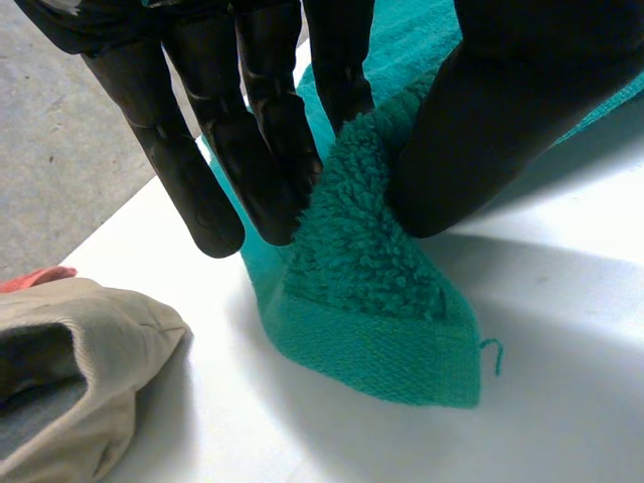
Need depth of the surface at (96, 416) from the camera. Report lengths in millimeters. about 129 millimeters
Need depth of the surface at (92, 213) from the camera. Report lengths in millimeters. about 538 millimeters
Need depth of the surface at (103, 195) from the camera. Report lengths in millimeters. about 542 millimeters
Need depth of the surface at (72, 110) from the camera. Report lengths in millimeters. about 506 millimeters
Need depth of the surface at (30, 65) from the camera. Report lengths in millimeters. about 476 millimeters
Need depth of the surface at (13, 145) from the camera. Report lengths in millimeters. about 480 millimeters
